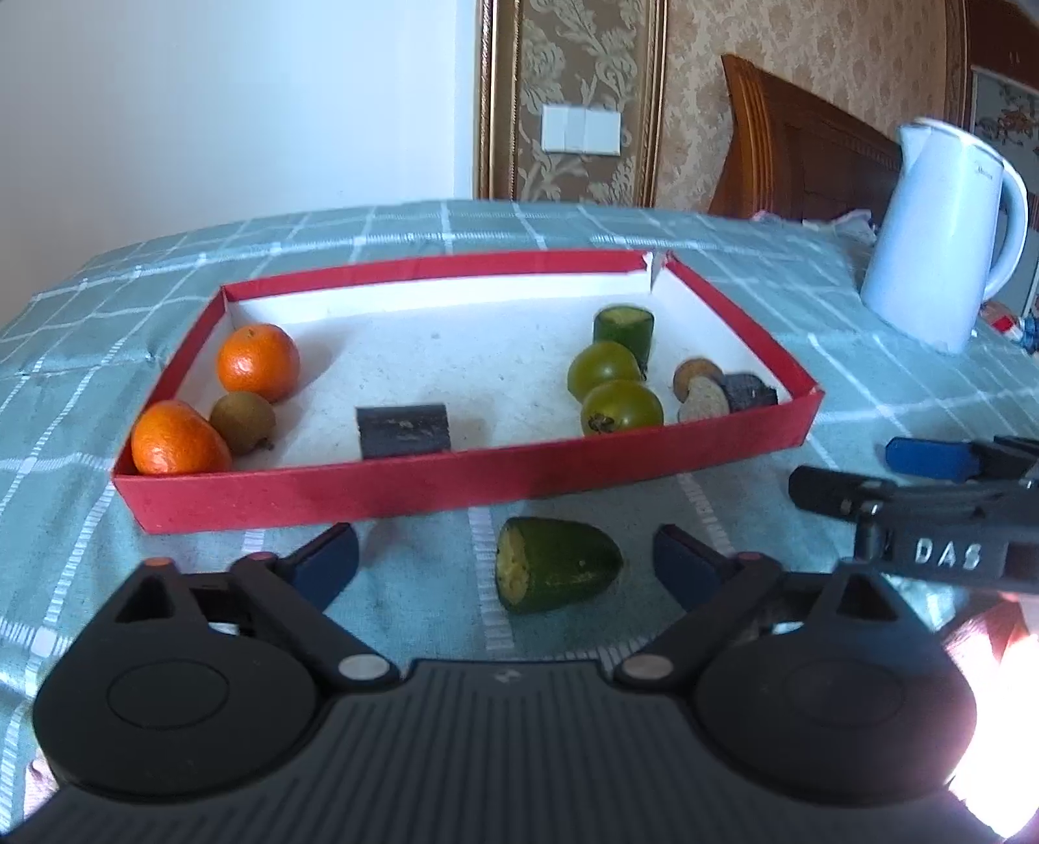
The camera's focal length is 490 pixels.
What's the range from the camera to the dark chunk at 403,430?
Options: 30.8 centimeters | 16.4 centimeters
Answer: 16.4 centimeters
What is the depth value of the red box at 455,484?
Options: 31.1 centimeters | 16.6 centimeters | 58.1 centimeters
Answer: 16.6 centimeters
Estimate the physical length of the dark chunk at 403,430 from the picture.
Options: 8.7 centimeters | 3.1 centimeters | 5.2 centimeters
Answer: 3.1 centimeters
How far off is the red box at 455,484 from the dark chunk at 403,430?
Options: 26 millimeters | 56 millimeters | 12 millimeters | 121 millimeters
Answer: 26 millimeters
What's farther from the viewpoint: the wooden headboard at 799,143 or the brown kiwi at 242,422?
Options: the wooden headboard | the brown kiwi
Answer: the wooden headboard
